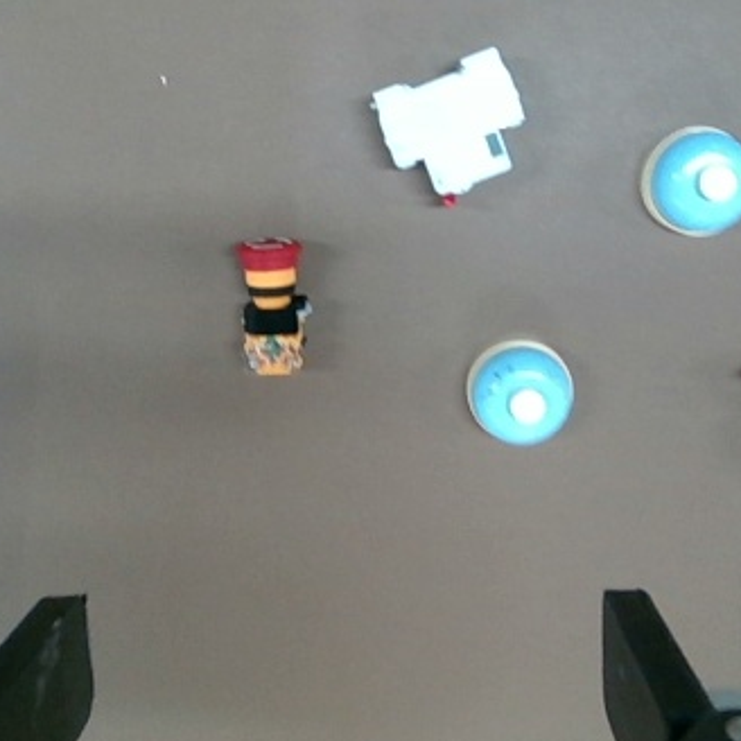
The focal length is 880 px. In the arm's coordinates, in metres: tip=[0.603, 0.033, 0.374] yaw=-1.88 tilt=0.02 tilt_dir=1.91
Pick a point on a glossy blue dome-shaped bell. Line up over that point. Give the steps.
Glossy blue dome-shaped bell: pixel (701, 175)
Going straight down, the gripper lands at: (390, 308)
Error right in the picture ≈ 0.175 m
Error up in the picture ≈ 0.079 m
Picture right, in the arm's axes = (cos(yaw), sin(yaw)) = (cos(-1.88), sin(-1.88)) = (-0.304, -0.953)
Picture up, in the arm's axes = (-sin(yaw), cos(yaw)) = (0.953, -0.304)
Move = error right × picture right + error up × picture up = 0.175 × (-0.304, -0.953) + 0.079 × (0.953, -0.304) = (0.022, -0.191) m
Target = tip + move = (0.603, 0.033) + (0.022, -0.191) = (0.625, -0.158) m
Length of the move = √(0.022² + (-0.191)²) = 0.192 m
Lined up to begin with (within 0.02 m)? 0.192 ≥ 0.02, so no
